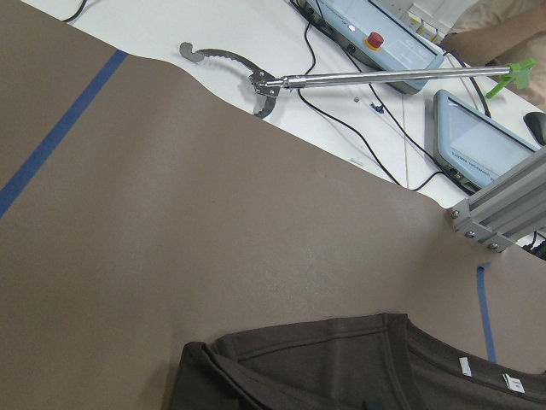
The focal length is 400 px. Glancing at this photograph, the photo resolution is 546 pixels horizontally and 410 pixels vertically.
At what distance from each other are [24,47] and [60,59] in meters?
0.027

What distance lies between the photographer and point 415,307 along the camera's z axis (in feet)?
1.128

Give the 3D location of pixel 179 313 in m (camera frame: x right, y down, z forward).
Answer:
(-0.060, 0.068, 0.253)

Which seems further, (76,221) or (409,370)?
(409,370)

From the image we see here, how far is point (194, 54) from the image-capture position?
554mm

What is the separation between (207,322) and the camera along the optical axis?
25.8 cm

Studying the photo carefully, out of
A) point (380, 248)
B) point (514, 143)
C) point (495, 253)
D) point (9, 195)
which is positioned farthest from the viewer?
point (514, 143)

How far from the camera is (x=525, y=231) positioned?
40.0 centimetres

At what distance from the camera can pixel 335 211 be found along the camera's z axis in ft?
1.193

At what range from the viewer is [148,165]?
0.302 meters

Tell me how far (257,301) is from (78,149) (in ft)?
0.550

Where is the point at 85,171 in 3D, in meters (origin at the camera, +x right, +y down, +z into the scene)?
(-0.131, -0.025, 0.278)

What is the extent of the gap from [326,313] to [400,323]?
0.228 feet

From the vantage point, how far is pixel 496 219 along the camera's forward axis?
0.394 metres

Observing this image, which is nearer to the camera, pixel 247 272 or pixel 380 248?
pixel 247 272

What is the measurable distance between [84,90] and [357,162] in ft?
1.293

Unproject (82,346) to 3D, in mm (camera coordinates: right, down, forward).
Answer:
(-106, 77, 220)

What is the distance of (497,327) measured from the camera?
14.74 inches

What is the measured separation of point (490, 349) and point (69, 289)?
34.7cm

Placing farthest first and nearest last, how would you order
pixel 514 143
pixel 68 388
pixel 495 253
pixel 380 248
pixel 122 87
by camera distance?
1. pixel 514 143
2. pixel 495 253
3. pixel 380 248
4. pixel 122 87
5. pixel 68 388

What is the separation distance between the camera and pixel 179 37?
1.875 feet

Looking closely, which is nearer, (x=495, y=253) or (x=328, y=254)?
(x=328, y=254)

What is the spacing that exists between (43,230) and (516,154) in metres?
0.831
